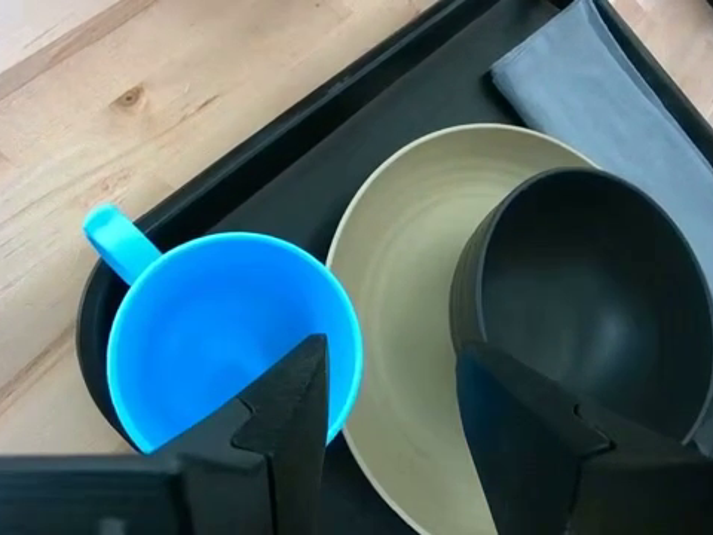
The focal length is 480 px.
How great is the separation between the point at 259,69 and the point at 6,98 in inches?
5.56

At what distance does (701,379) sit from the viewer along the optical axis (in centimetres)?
26.4

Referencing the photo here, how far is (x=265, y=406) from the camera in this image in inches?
2.79

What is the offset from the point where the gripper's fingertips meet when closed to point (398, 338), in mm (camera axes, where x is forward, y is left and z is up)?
(179, -17, -22)

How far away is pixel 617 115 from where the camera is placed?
0.38 metres

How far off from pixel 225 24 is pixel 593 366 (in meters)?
0.33

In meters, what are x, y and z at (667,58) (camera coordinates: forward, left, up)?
(0.446, -0.287, 0.193)

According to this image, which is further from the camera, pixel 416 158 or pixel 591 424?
pixel 416 158

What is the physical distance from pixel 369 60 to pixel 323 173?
81 mm

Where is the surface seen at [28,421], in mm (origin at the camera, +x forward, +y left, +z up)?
(225, 157, -74)

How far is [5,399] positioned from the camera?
22.4cm

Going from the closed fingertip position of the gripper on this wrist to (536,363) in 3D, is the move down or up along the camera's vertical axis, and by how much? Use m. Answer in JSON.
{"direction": "down", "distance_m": 0.043}

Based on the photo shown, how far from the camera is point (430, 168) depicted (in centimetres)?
30.2

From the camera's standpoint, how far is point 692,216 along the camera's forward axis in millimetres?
388

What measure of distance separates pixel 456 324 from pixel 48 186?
0.749 feet

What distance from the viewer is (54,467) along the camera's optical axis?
0.03m

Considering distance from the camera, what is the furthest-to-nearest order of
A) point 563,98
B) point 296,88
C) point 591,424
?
point 563,98 > point 296,88 > point 591,424

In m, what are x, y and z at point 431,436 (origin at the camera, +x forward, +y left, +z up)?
(0.281, -0.044, -0.099)

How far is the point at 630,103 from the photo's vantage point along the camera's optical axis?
1.284ft

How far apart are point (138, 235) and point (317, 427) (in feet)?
0.43

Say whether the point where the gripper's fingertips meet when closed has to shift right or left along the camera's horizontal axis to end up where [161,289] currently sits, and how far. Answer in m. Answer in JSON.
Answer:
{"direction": "left", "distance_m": 0.082}

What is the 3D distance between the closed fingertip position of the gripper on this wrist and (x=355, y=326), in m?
0.08

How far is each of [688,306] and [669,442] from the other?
0.27 m

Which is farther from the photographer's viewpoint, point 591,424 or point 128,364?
point 128,364

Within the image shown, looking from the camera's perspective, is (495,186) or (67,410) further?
(495,186)

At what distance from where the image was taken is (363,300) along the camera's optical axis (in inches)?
10.96

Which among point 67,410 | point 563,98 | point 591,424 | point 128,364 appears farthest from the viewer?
point 563,98
